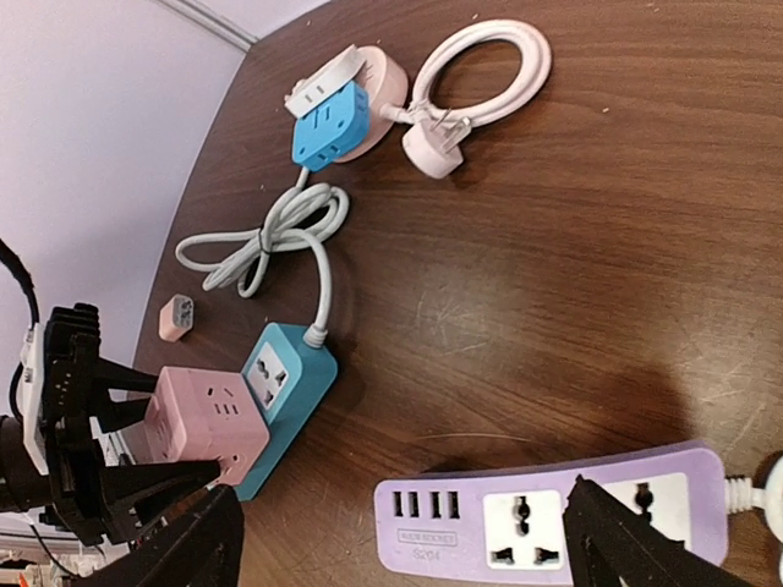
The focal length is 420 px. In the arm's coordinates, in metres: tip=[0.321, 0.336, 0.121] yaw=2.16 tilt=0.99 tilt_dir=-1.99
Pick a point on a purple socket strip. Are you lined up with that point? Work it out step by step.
Purple socket strip: at (487, 526)
Going straight down, the gripper lands at: (527, 481)
Gap right in the picture ~ -0.019 m
Gap up in the picture ~ -0.020 m
Picture right, in the arm's axes = (cos(yaw), sin(yaw)) = (cos(2.16), sin(2.16)) = (-0.556, 0.831)
Picture up, in the arm's axes = (-sin(yaw), cos(yaw)) = (-0.831, -0.556)
Move = gap right * picture right + gap up * picture up = -0.019 * (-0.556, 0.831) + (-0.020) * (-0.831, -0.556) = (0.027, -0.005) m
Goal = tip + move = (0.321, 0.336) + (0.027, -0.005) = (0.348, 0.331) m
Distance to move = sqrt(0.027**2 + (-0.005)**2) = 0.027 m
Lined up (within 0.02 m)? 0.027 >= 0.02, so no
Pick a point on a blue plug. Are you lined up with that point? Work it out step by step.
Blue plug: at (333, 129)
Going straight down, the gripper lands at: (527, 481)
Gap right in the picture ~ -0.102 m
Gap up in the picture ~ 0.221 m
Picture right, in the arm's axes = (cos(yaw), sin(yaw)) = (cos(2.16), sin(2.16)) = (-0.556, 0.831)
Picture up, in the arm's axes = (-sin(yaw), cos(yaw)) = (-0.831, -0.556)
Move = gap right * picture right + gap up * picture up = -0.102 * (-0.556, 0.831) + 0.221 * (-0.831, -0.556) = (-0.127, -0.208) m
Goal = tip + move = (0.321, 0.336) + (-0.127, -0.208) = (0.194, 0.128) m
Distance to move = sqrt((-0.127)**2 + (-0.208)**2) = 0.244 m
Lined up (within 0.02 m)? 0.244 >= 0.02, so no
